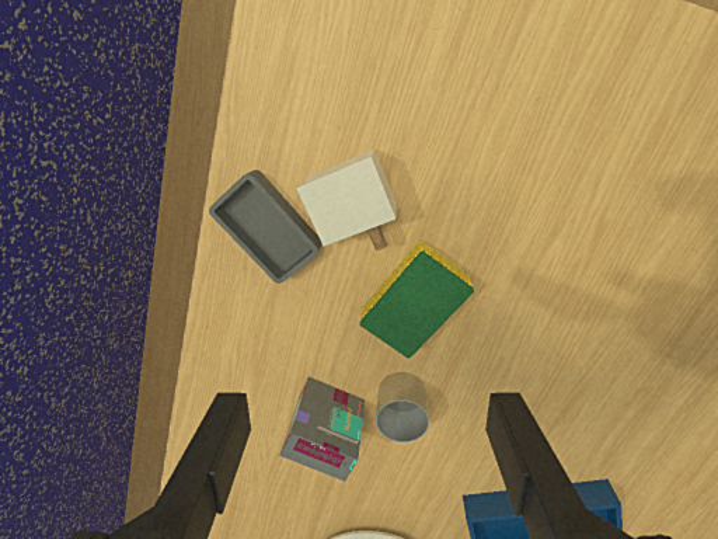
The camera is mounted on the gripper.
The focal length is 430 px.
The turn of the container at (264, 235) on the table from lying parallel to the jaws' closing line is 50°.
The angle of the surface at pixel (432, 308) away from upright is 90°.
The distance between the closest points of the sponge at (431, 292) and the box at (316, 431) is 101 mm.
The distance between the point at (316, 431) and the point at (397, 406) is 120 mm.
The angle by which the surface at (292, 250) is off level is 1°.
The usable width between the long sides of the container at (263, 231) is 51 mm.
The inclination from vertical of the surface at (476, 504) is 0°.
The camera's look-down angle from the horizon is 67°.
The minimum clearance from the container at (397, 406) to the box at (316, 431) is 18 mm.
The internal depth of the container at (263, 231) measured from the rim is 21 mm.
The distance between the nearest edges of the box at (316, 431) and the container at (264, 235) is 138 mm.
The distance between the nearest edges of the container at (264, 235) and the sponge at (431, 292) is 78 mm.
